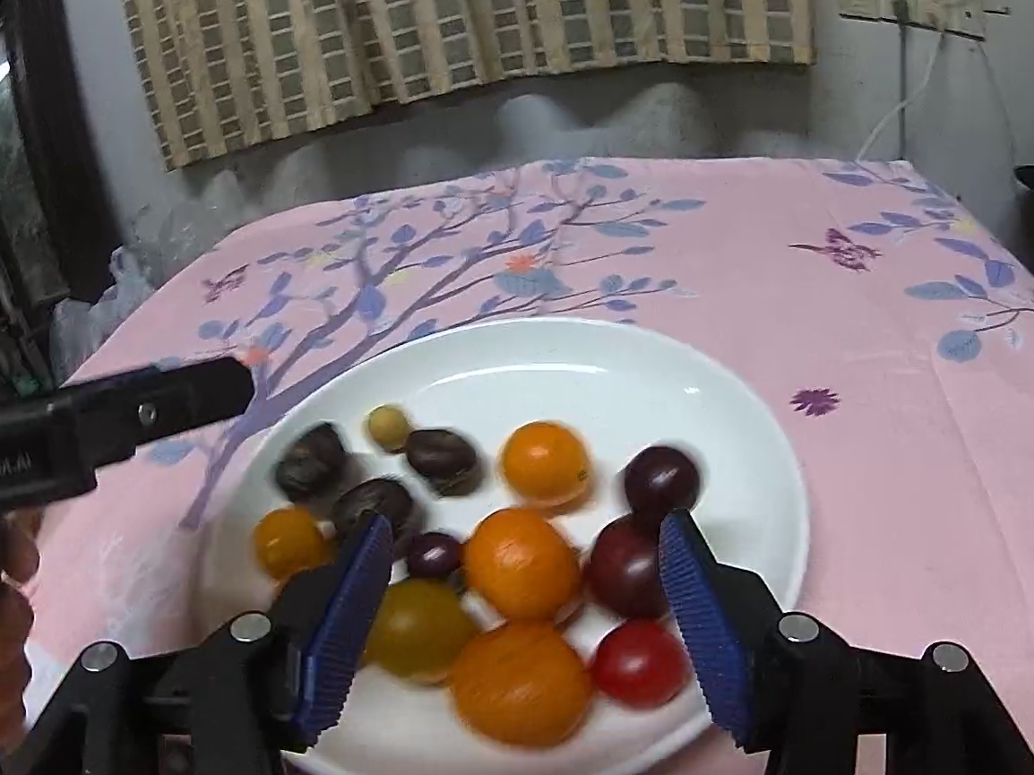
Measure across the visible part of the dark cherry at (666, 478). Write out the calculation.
Physical size ≈ 2.5 cm
Opposite edges: (626, 503), (695, 462)
Size in pixels = √((695 − 626)² + (503 − 462)²) = 80 px
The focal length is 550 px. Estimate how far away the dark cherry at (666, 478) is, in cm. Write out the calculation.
Distance = focal length × physical size ÷ size in pixels = 550 × 2.5 ÷ 80 = 17.2 cm
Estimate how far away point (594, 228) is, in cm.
47.4
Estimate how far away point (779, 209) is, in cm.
45.9
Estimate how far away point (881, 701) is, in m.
0.060
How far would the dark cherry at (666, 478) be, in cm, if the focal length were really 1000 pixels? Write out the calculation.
Distance = focal length × physical size ÷ size in pixels = 1000 × 2.5 ÷ 80 = 31.2 cm
